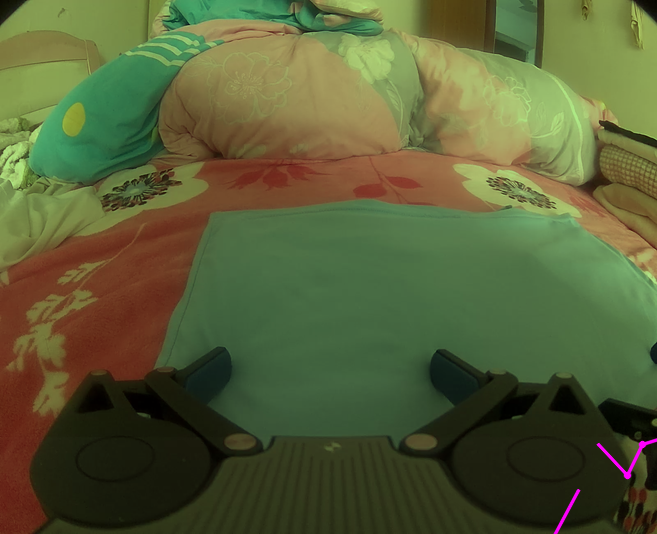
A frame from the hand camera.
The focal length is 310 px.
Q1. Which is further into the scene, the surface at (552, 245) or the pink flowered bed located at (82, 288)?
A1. the surface at (552, 245)

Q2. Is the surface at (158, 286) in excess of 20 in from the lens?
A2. no

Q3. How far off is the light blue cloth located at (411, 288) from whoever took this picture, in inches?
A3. approx. 7.6 in

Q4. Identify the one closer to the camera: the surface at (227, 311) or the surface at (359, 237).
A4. the surface at (227, 311)

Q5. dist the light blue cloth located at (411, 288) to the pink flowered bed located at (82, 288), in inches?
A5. approx. 9.7 in

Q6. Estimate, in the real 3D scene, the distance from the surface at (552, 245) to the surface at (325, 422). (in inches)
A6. approx. 11.5 in

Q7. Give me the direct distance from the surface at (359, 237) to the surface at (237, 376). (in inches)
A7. approx. 5.9 in

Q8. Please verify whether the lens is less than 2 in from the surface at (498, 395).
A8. no

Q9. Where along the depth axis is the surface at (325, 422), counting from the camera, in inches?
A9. approx. 4.7 in

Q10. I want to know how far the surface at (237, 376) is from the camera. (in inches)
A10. approx. 5.3 in

